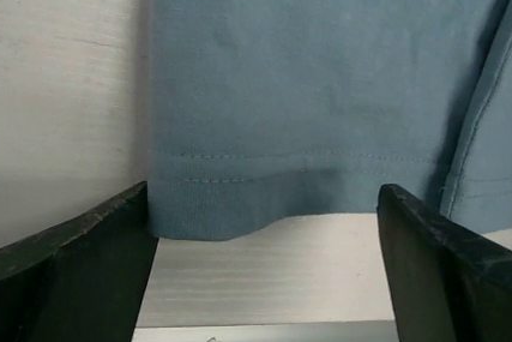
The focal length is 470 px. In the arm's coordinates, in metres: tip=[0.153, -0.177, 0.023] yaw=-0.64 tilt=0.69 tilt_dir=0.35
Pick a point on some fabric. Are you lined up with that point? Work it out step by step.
Fabric: pixel (437, 21)
Going straight down, the gripper lands at: (259, 186)
Gap right in the picture: about 0.069 m
Gap up in the picture: about 0.050 m
Picture right, in the arm's axes = (cos(yaw), sin(yaw)) = (cos(-0.64), sin(-0.64)) = (0.802, -0.597)
Picture up, in the arm's axes = (-sin(yaw), cos(yaw)) = (0.597, 0.802)
Move = gap right * picture right + gap up * picture up = 0.069 * (0.802, -0.597) + 0.050 * (0.597, 0.802) = (0.085, -0.001) m
New position = tip + move = (0.153, -0.177) + (0.085, -0.001) = (0.238, -0.178) m
Distance to move = sqrt(0.085^2 + (-0.001)^2) = 0.085 m
Lined up (within 0.02 m)? 0.085 >= 0.02, so no
